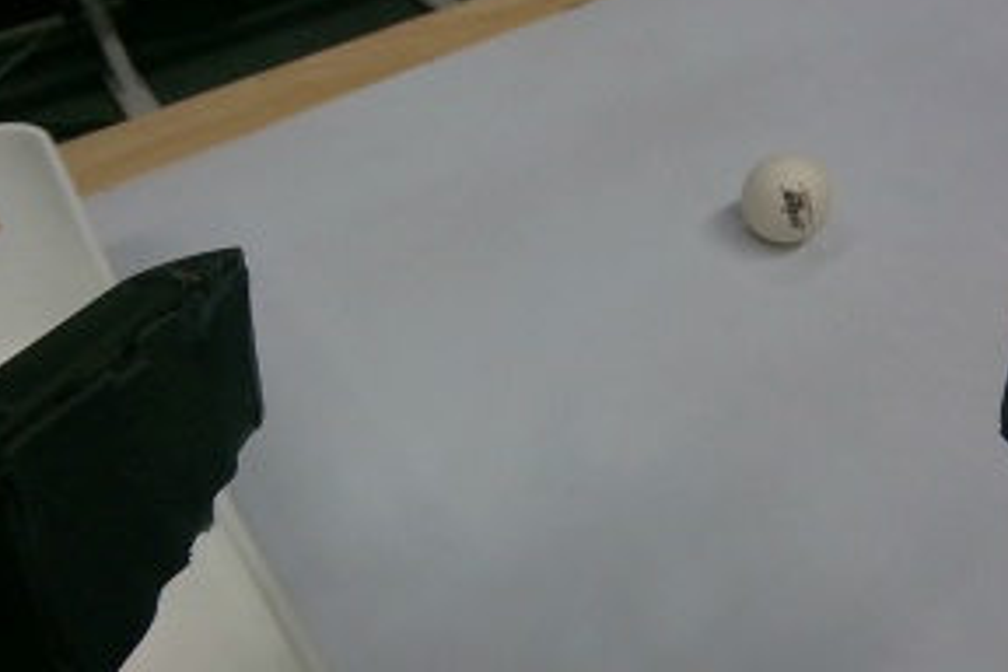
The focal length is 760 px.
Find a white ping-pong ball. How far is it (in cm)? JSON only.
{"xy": [789, 190], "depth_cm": 32.9}
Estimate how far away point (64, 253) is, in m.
0.293
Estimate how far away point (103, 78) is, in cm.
173.2
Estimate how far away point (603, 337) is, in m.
0.314
